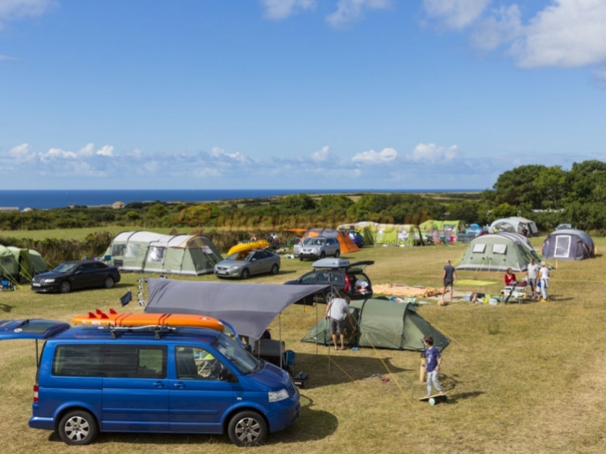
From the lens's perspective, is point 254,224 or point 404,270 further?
point 254,224

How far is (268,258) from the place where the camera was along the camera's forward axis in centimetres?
3017

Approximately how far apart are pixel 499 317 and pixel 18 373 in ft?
44.9

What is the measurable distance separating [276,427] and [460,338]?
27.5 feet

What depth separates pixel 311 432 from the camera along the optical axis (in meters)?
10.0

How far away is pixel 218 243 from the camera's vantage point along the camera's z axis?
4081 centimetres

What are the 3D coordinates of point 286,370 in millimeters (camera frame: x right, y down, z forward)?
(-345, 3030, 12711)

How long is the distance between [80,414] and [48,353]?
3.56 feet

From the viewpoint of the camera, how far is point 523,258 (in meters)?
30.0

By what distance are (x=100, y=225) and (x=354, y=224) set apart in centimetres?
2697

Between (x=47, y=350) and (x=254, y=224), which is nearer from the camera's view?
(x=47, y=350)

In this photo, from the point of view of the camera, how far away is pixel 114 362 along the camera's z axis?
9.39 metres

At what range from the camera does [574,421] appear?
10.4m

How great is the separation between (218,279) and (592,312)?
16.1 meters

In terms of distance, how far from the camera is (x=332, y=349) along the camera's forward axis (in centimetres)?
1549

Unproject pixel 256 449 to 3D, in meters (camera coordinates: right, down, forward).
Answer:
(-0.72, 3.43, 9.24)

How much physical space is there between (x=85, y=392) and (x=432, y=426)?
5.71m

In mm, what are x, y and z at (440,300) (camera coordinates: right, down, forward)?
(4922, 2631, 21500)

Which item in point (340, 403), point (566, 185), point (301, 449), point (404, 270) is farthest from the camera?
point (566, 185)

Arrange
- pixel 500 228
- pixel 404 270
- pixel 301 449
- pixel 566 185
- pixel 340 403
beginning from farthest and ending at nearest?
1. pixel 566 185
2. pixel 500 228
3. pixel 404 270
4. pixel 340 403
5. pixel 301 449

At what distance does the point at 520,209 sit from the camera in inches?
2598

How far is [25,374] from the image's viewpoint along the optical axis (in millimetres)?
13359
